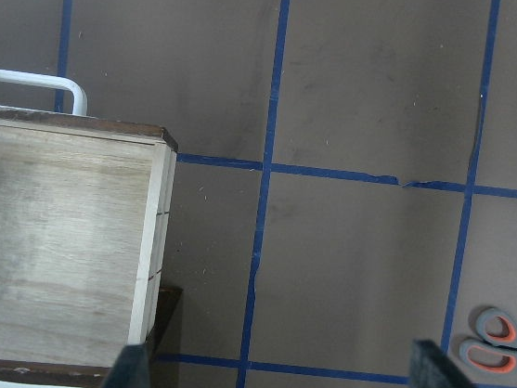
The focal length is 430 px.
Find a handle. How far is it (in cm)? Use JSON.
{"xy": [512, 339], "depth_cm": 50.7}
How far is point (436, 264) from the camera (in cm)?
50.9
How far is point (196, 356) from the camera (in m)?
0.516
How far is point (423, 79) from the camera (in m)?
0.491
